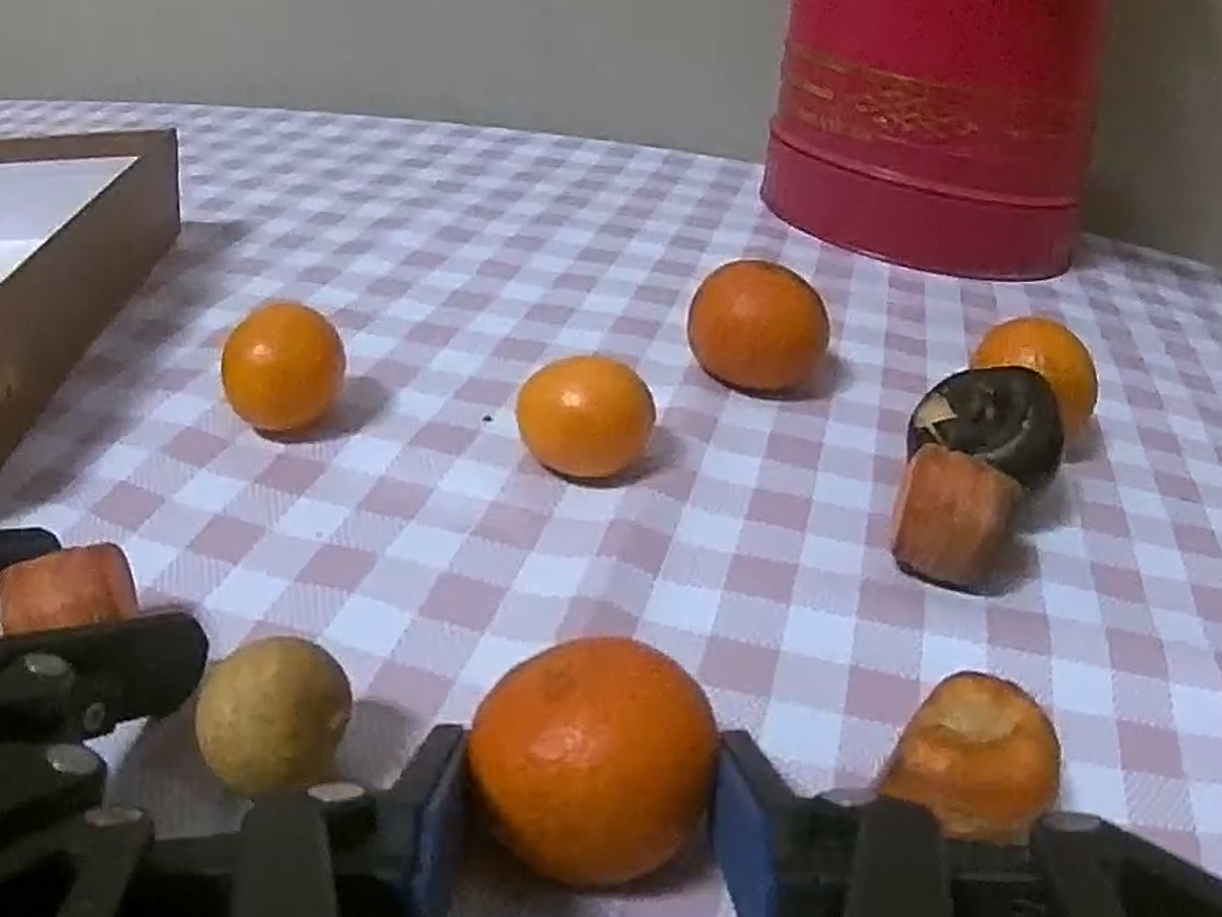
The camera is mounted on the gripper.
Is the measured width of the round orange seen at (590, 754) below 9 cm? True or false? true
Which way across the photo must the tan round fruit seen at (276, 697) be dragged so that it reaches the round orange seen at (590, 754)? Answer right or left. right
